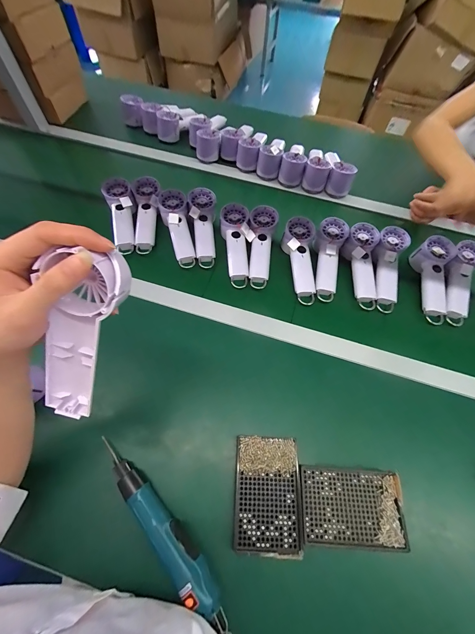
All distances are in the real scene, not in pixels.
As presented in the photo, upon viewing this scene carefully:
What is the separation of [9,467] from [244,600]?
0.59m

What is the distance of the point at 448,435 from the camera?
438mm

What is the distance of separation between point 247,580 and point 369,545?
423 mm

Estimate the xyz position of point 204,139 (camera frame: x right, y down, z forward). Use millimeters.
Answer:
(-91, -494, 730)

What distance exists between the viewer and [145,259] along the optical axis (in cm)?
58.0

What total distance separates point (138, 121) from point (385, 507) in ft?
3.67

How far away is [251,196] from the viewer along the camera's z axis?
0.75 meters

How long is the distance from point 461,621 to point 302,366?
0.44 metres

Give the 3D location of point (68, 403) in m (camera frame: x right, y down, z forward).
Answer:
(-0.168, 0.086, 0.261)

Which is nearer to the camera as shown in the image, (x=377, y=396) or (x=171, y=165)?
(x=377, y=396)

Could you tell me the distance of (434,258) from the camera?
565 mm

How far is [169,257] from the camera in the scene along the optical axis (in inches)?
22.78

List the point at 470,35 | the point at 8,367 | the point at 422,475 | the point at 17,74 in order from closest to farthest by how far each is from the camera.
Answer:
the point at 8,367 < the point at 422,475 < the point at 17,74 < the point at 470,35

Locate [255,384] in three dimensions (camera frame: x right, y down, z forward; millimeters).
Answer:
(34, 131, 505)

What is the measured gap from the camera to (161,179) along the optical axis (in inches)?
31.34

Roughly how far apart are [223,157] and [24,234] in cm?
71.8

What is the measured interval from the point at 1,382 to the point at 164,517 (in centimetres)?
25.2

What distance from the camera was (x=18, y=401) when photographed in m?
0.27

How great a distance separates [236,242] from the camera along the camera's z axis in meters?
0.58

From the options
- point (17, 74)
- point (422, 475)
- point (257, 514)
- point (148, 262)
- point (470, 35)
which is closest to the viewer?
point (257, 514)

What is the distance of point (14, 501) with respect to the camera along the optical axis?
31.7 cm

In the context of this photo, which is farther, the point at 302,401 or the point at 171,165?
the point at 171,165

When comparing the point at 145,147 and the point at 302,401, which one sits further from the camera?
the point at 145,147
